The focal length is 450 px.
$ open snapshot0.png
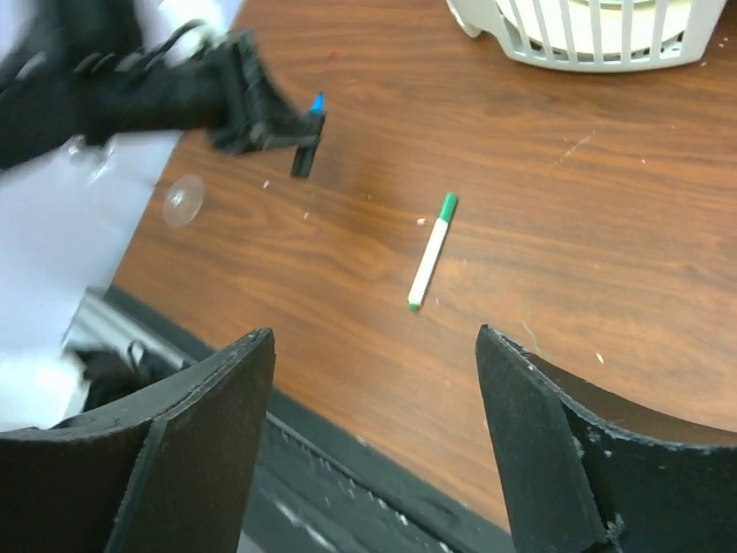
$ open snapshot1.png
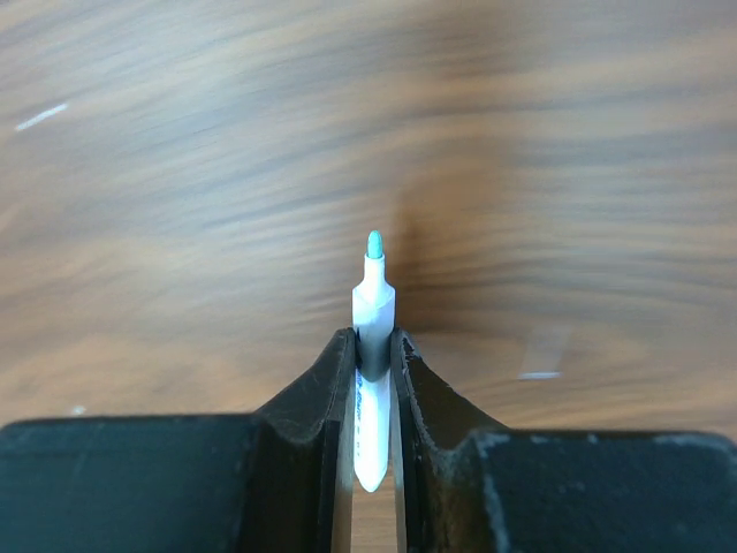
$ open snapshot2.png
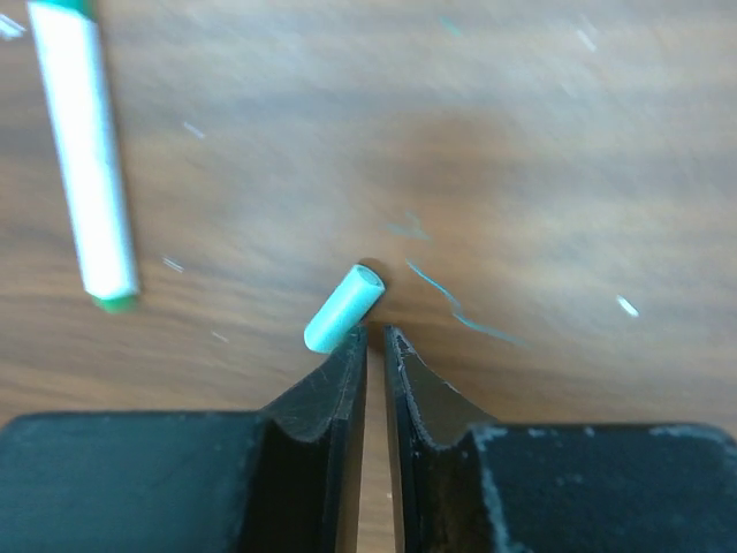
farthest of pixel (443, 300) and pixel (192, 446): pixel (443, 300)
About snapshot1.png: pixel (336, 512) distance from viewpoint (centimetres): 6.2
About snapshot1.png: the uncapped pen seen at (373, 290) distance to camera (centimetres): 12.9
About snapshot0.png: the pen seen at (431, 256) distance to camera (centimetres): 45.1
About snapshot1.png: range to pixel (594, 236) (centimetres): 13.3
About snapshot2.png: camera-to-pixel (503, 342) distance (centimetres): 14.9
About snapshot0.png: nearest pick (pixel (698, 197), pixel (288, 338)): pixel (698, 197)
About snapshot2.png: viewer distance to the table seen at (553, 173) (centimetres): 13.0
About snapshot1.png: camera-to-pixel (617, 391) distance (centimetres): 15.8
